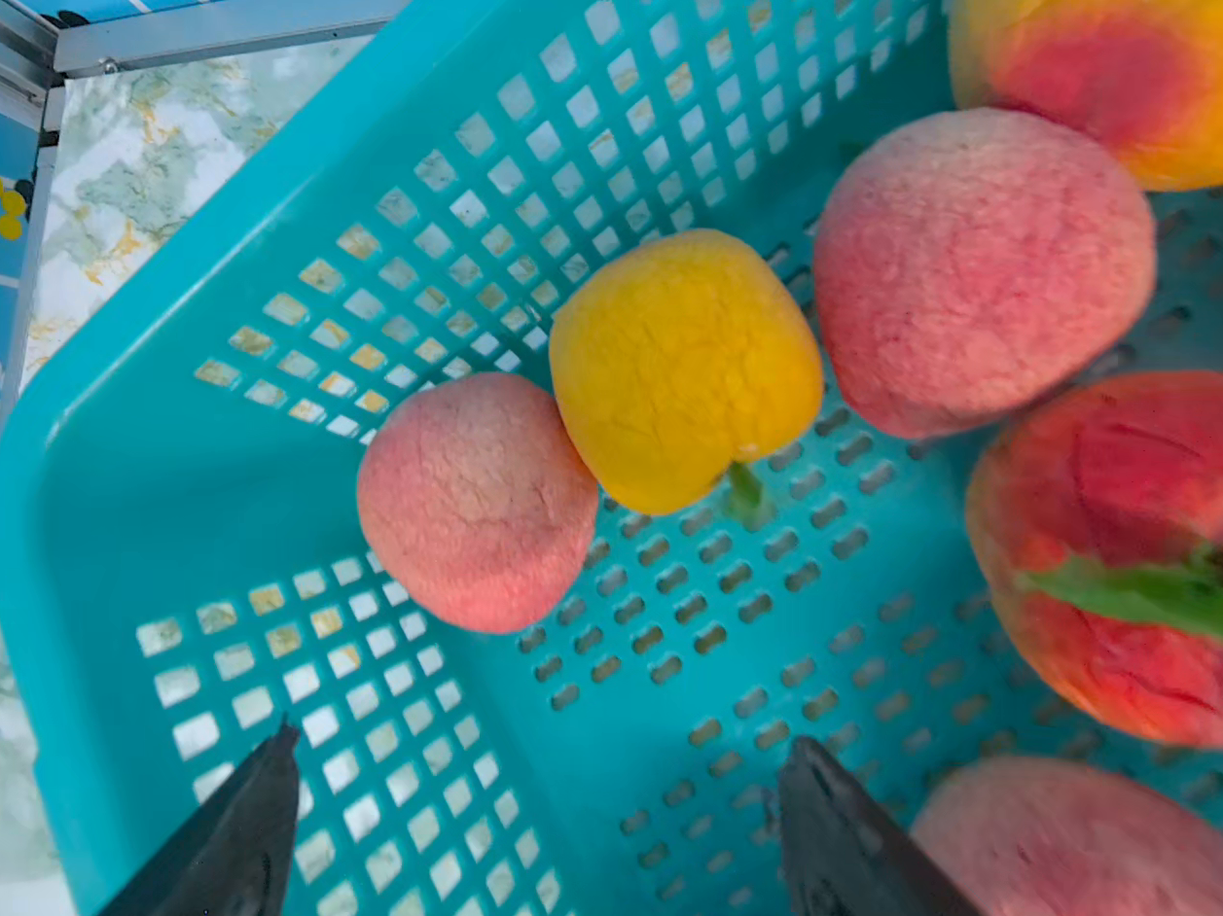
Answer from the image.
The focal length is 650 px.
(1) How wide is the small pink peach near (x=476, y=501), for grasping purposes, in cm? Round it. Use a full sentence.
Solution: The real-world width of the small pink peach near (x=476, y=501) is close to 6cm.
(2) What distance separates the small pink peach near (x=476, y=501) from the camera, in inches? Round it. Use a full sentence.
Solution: Along the camera's viewing axis, the small pink peach near (x=476, y=501) is 6in out.
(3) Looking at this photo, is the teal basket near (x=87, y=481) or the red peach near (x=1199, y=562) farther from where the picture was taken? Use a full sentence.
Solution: In terms of distance to the camera, between the teal basket near (x=87, y=481) and the red peach near (x=1199, y=562) the larger belongs to the teal basket.
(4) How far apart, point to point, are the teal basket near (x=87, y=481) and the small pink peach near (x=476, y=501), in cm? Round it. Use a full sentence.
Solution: distance from the teal basket near (x=87, y=481) to the small pink peach near (x=476, y=501) is roughly 8cm
